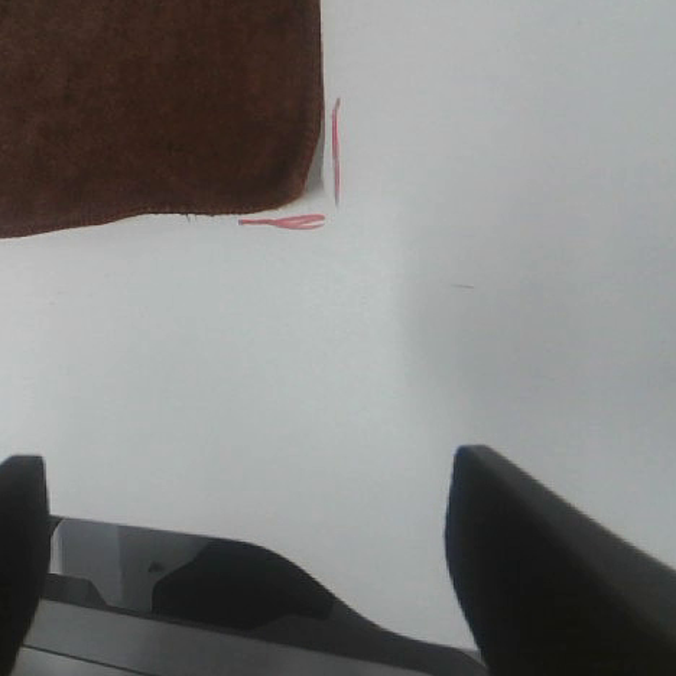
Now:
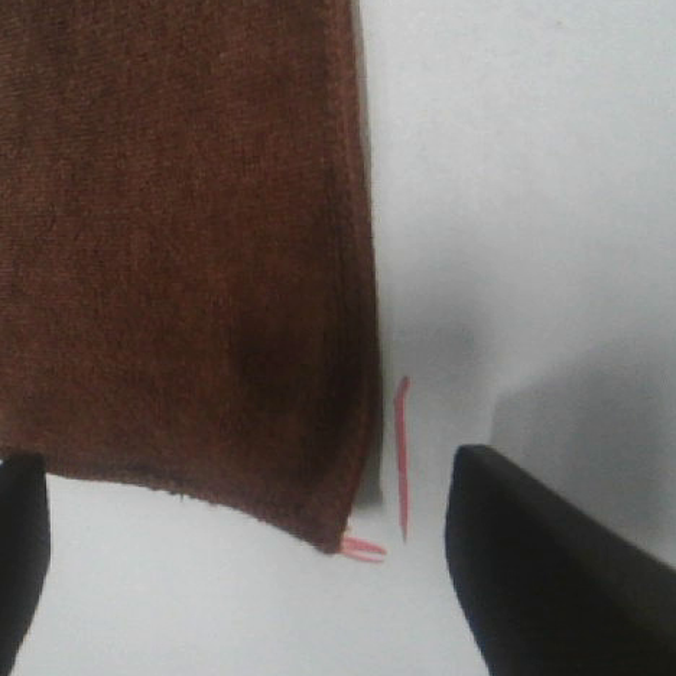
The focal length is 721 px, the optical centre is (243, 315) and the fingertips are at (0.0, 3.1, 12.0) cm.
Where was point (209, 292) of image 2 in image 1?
[216, 69]
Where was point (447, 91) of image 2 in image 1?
out of view
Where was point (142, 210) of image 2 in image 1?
[172, 22]
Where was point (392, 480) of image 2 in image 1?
[330, 168]
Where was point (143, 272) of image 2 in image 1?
[170, 65]
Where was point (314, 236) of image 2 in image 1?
[286, 15]
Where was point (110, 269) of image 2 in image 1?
[145, 68]
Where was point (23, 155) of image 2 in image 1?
[86, 1]
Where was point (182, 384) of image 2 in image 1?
[192, 138]
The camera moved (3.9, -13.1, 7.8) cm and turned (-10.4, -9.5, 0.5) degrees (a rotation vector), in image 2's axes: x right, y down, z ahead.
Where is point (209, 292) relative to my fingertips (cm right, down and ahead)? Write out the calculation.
In image 1: (216, 69)
Lens distortion: small
Corrected for the turn = (216, 69) rotated by (10.4, 9.5, -0.5) degrees = (336, -92)
Parallax in y = -92 - 292 = -384 px
Pixels from centre = -92 - 315 = -407 px
Depth = (focal length * move down - pixels from centre * move ahead) / parallax = (721 * (-13.1) - (-407) * 7.8) / (-384) = (-9445.1 - (-3174.6)) / (-384) = -6270.5 / (-384) = 16.3 cm
Right of the camera = (x - centre x) * depth / focal length = (209 - 243) * 16.3 / 721 = -0.8 cm
Down from the camera = (y - centre y) * depth / focal length = (292 - 315) * 16.3 / 721 = -0.5 cm
From the fingertips = (right, down, depth) - fingertips = (-0.8, -0.5, 16.3) - (0.0, 3.1, 12.0) = (-0.8, -3.6, 4.3) cm
Would the fingertips close on that exact spot? no
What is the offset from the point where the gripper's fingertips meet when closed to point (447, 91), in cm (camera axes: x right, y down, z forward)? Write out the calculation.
In image 1: out of view, so can't triangulate
Depth by eye: about 12.8 cm
Right of the camera = (x - centre x) * depth / focal length = (447 - 243) * 12.8 / 721 = 3.6 cm
Down from the camera = (y - centre y) * depth / focal length = (91 - 315) * 12.8 / 721 = -4.0 cm
From the fingertips = (right, down, depth) - fingertips = (3.6, -4.0, 12.8) - (0.0, 3.1, 12.0) = (3.6, -7.1, 0.8) cm
Would the fingertips close on that exact spot? no
